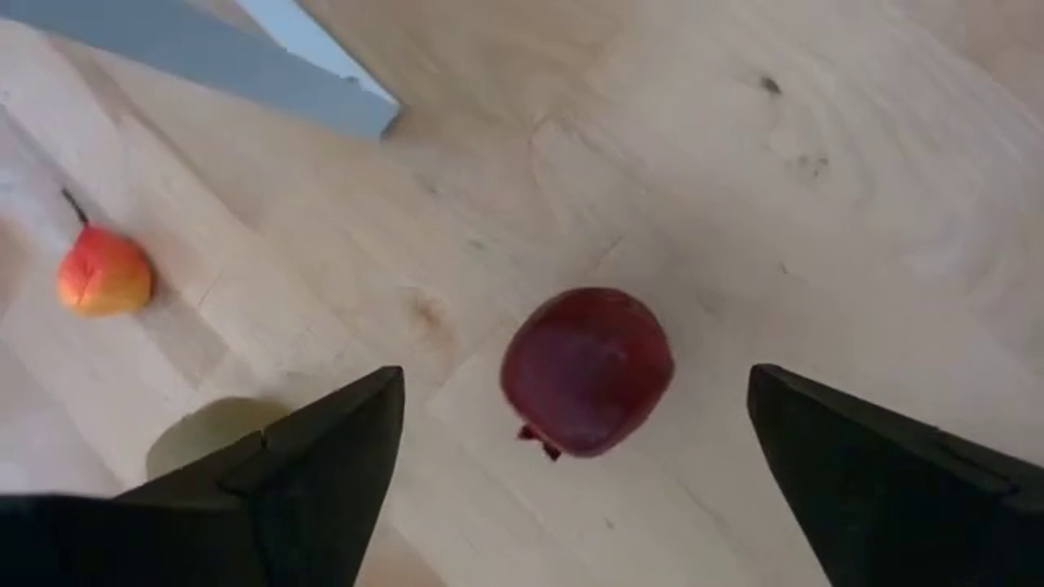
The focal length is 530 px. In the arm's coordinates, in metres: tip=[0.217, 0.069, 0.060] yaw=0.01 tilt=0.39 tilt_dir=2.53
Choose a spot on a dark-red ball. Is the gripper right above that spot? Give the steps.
Dark-red ball: pixel (589, 367)
Where the gripper would land: (600, 357)
Gap right in the picture ≈ -0.003 m
Gap up in the picture ≈ -0.003 m
Picture right, in the arm's axes = (cos(yaw), sin(yaw)) = (cos(0.01), sin(0.01)) = (1.000, 0.010)
Picture up, in the arm's axes = (-sin(yaw), cos(yaw)) = (-0.010, 1.000)
Move = gap right * picture right + gap up * picture up = -0.003 * (1.000, 0.010) + (-0.003) * (-0.010, 1.000) = (-0.003, -0.003) m
Goal = tip + move = (0.217, 0.069) + (-0.003, -0.003) = (0.214, 0.066) m
Distance to move = sqrt((-0.003)^2 + (-0.003)^2) = 0.004 m
Lined up (within 0.02 m)? 0.004 < 0.02, so yes
